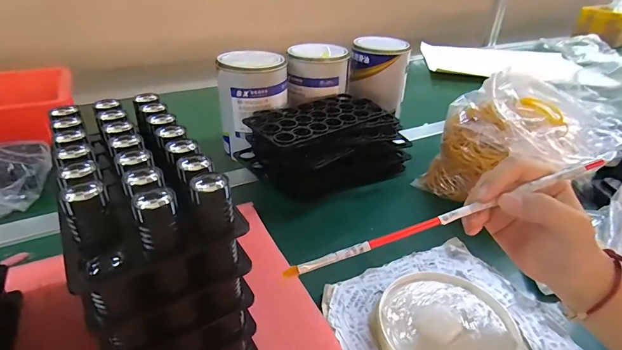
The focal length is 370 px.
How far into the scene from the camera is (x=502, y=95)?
45.3 cm

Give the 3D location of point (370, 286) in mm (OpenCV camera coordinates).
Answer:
(61, 115, 378)

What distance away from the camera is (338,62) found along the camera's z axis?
59.0 cm

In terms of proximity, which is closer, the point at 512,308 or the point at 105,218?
the point at 105,218

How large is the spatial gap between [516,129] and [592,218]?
0.474 ft

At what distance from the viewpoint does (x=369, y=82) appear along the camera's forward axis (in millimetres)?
687

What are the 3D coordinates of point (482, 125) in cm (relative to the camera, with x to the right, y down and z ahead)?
(21.7, -6.3, 46.7)

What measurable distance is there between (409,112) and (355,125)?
0.583 metres

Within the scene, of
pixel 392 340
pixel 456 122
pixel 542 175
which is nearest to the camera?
pixel 542 175

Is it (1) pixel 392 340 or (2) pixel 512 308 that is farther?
(2) pixel 512 308

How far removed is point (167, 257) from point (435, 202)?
0.397 metres

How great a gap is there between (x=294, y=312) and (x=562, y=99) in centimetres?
44.4

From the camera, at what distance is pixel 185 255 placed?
22.3 centimetres

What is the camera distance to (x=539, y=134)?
1.411 ft

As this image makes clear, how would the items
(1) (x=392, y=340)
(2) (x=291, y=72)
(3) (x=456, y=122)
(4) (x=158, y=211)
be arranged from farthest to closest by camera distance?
(2) (x=291, y=72) → (3) (x=456, y=122) → (1) (x=392, y=340) → (4) (x=158, y=211)

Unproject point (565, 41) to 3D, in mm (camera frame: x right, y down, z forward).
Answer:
(915, -481, 1322)

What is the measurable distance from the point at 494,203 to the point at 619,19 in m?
1.556

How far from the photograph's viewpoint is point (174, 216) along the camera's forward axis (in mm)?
211

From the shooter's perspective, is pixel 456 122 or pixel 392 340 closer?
pixel 392 340

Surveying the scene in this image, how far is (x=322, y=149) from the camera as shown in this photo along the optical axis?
472 mm

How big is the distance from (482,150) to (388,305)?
0.783 feet

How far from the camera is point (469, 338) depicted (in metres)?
0.317

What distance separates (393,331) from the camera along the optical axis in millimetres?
321
